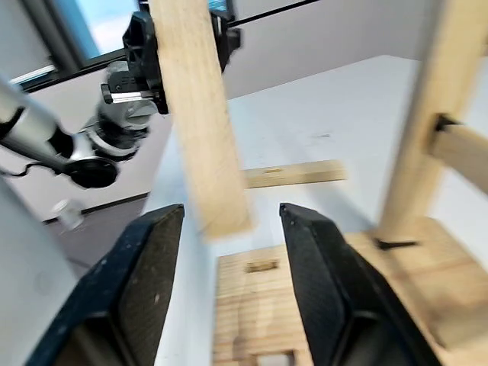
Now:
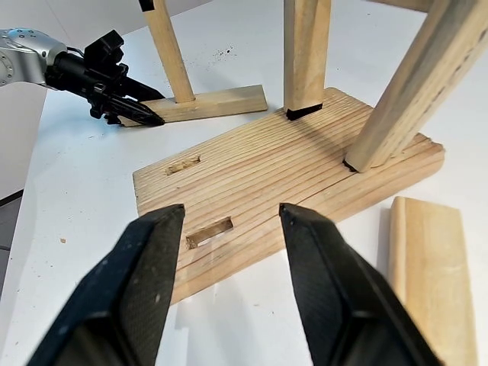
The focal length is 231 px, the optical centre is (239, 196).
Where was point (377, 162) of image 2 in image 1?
[470, 348]
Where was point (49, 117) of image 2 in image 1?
[164, 170]
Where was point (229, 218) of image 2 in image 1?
[292, 351]
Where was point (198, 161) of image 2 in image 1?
[277, 267]
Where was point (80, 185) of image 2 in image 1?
hidden
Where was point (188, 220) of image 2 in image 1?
[257, 335]
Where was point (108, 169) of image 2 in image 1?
[199, 238]
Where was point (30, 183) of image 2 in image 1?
hidden
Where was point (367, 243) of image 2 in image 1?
out of view
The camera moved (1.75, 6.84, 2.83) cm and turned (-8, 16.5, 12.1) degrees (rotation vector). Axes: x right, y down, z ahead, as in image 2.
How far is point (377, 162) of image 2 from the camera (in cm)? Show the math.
Same point in image 1: (470, 348)
Lens distortion: too large to triangulate
Estimated depth ≈ 16.2 cm
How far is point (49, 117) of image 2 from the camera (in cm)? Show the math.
Same point in image 1: (164, 170)
Lens distortion: small
With the camera's turn undone = (164, 170) rotated by (8, -16.5, -12.1) degrees = (69, 157)
Shift in y = 157 − 117 = 40 px
Pixels from centre = 157 − 196 = -39 px
Depth = (focal length × move down − pixels from centre × move ahead) / shift = (231 × 6.84 − (-39) × 2.83) / 40 = (1580.04 − (-110.37)) / 40 = 1690.41 / 40 = 42.3 cm
